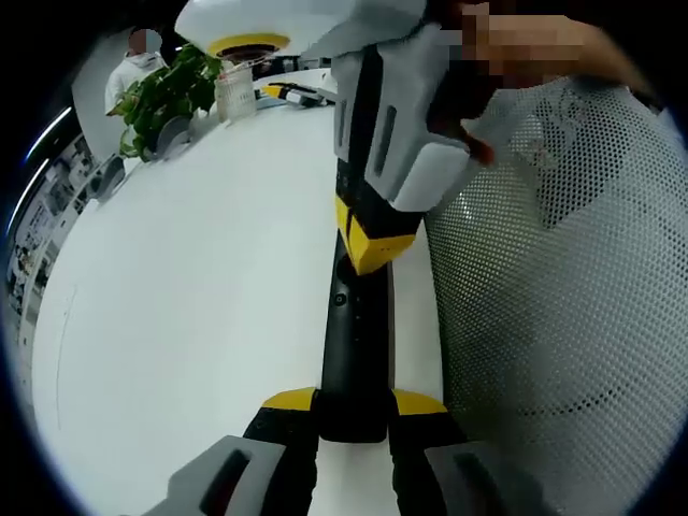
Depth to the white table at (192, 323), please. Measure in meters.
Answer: 0.145 m from the camera.
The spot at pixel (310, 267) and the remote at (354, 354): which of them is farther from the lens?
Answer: The farther one is the spot at pixel (310, 267).
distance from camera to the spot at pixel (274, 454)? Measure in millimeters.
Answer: 50 mm or so.
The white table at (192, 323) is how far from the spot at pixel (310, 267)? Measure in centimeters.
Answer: 10.8 cm or so.
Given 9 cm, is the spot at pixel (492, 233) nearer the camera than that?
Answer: No
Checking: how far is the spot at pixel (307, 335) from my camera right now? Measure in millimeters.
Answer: Maybe 143 mm.
